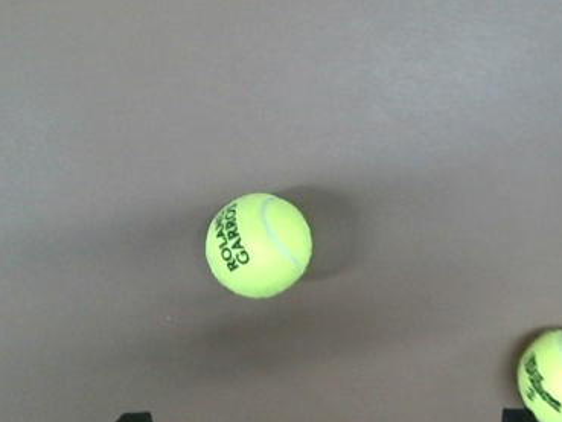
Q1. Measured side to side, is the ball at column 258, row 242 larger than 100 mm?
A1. No.

